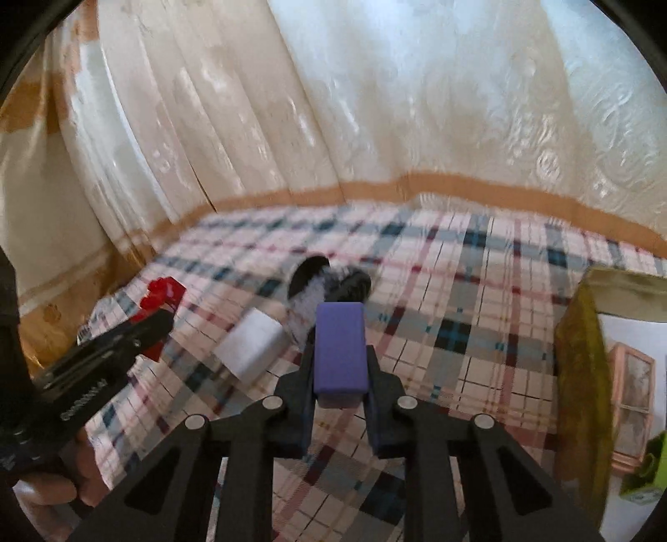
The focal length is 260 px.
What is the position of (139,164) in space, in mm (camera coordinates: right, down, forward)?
(-473, -293, 424)

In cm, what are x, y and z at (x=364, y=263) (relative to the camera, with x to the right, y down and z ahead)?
(2.5, -2.2, 22.8)

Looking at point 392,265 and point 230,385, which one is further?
point 392,265

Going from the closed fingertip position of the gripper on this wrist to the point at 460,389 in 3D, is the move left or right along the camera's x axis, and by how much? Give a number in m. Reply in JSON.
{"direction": "right", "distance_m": 0.069}

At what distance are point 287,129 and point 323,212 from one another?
12.2 centimetres

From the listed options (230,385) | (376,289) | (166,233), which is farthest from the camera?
(166,233)

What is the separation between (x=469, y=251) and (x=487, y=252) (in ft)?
0.059

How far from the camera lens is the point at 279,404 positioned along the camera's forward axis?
7.6cm

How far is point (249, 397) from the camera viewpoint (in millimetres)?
156

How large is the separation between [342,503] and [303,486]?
0.93 inches

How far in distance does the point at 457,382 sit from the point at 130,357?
0.635 feet

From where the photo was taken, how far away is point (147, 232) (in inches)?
22.09

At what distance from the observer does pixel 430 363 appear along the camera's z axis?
0.472 feet

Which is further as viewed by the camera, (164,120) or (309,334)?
(164,120)

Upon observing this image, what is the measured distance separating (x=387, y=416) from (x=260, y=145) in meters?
0.369

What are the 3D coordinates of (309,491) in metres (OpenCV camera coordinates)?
(-0.014, 0.108, 0.104)

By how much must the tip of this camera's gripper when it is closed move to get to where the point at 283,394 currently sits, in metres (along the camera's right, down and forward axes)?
(-0.020, 0.001, -0.046)

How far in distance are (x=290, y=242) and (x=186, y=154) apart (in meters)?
0.324

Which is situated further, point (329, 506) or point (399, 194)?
point (399, 194)

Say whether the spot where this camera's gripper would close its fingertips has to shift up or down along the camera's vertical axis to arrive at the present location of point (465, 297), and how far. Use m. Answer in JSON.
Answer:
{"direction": "up", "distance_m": 0.029}

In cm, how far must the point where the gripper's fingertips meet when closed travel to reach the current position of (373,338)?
4.7

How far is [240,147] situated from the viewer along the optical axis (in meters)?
0.334

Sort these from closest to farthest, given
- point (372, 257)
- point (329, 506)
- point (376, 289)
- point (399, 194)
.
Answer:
point (329, 506) < point (376, 289) < point (372, 257) < point (399, 194)

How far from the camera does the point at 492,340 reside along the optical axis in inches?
5.55

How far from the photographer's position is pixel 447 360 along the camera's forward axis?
142mm

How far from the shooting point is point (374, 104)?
217mm

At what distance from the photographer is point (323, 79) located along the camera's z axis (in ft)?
0.645
